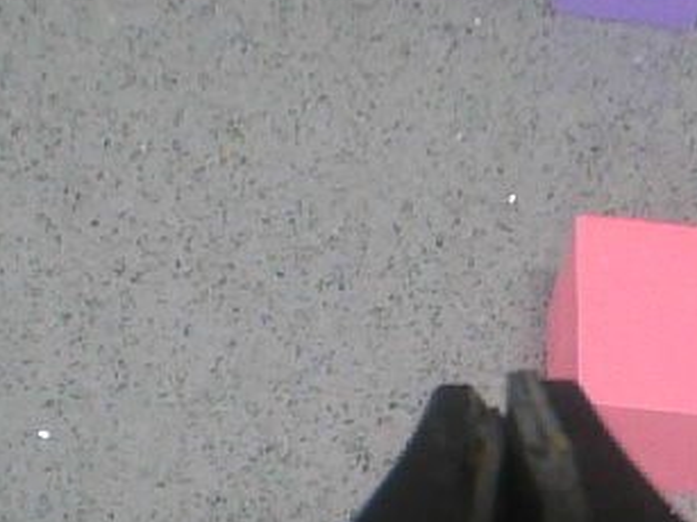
The distance between the lens and the spot at (198, 78) is 426 mm.
From where the picture was taken, the spot at (623, 430) is about 303 mm away.
The spot at (7, 296) appears at a camera distance of 379 mm.
The spot at (441, 107) is at a depth of 420 mm.
From the lens, the spot at (69, 432) is about 354 mm away.
The range from the camera to the spot at (573, 271) is 321 mm.
The Euclidean distance from the spot at (620, 500) to the spot at (441, 107) measures 344 mm.
